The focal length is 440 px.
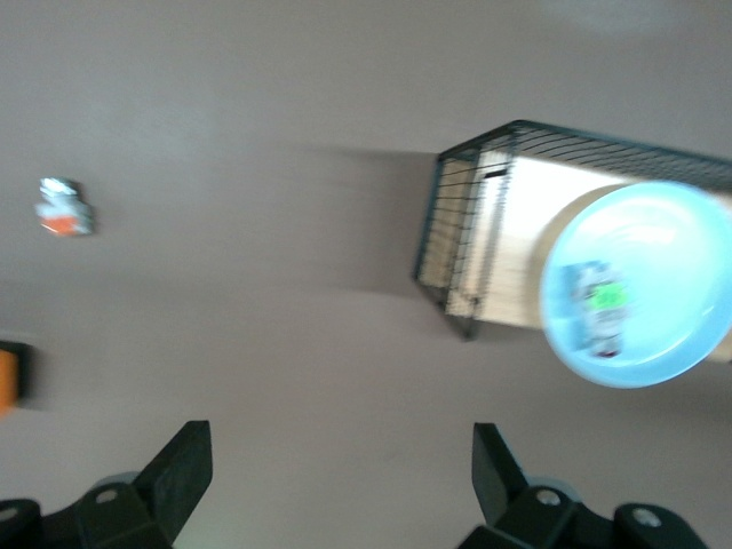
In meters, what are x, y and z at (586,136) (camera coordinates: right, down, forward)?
(0.145, -0.095, 0.294)

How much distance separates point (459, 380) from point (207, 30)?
1.721ft

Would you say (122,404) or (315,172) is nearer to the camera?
(315,172)

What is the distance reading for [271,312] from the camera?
0.565 meters

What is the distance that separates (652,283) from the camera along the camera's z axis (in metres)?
0.406

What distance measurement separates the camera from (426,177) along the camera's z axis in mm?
540

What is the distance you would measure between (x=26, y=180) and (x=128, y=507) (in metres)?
0.577

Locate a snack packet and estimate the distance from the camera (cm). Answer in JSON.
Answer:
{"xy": [603, 305], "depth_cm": 38.2}

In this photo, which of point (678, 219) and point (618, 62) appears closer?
point (678, 219)

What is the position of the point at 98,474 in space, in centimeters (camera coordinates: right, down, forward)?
(-36.9, 26.5, 59.8)

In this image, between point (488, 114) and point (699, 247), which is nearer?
point (699, 247)

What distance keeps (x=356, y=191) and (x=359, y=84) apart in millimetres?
124

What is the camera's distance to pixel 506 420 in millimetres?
605

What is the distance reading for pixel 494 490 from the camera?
0.401 ft

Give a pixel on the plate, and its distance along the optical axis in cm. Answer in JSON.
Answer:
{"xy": [669, 342], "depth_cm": 41.8}

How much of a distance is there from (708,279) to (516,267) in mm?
177

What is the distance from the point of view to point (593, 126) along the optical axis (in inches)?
21.06

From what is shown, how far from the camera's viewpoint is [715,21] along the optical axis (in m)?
0.518

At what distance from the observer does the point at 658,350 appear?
16.51 inches
